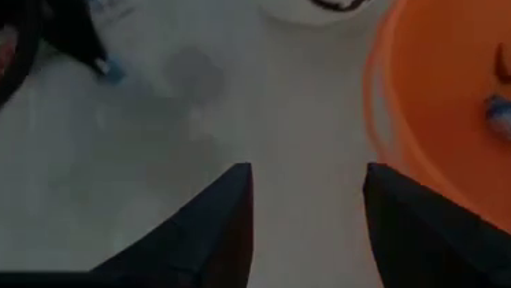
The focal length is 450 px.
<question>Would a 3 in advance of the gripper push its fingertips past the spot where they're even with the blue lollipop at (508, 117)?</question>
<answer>Nope</answer>
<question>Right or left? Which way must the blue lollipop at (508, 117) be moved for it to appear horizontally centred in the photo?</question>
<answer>left</answer>
